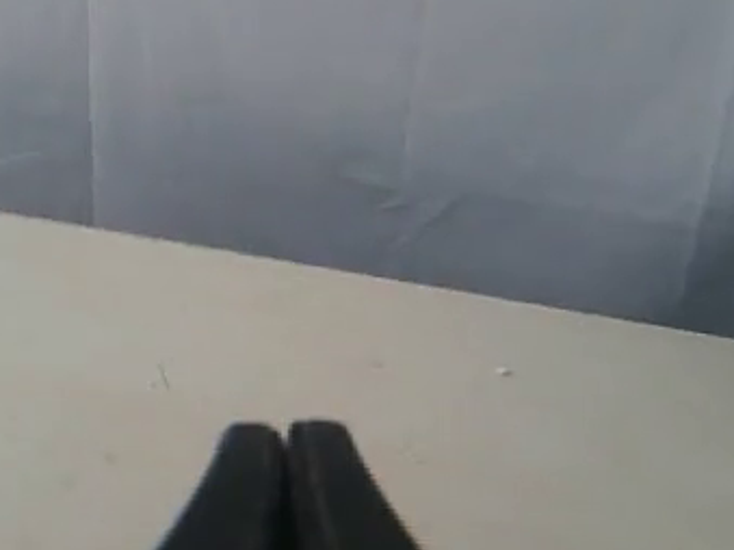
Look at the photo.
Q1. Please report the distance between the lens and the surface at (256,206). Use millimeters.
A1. 864 millimeters

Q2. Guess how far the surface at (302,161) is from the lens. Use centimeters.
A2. 84 centimeters

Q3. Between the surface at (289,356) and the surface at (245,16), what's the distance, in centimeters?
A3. 27 centimeters

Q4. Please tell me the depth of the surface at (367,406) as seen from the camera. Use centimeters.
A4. 63 centimeters

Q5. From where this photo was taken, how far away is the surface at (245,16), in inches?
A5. 30 inches

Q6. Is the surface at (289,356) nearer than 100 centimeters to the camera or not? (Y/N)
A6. Y

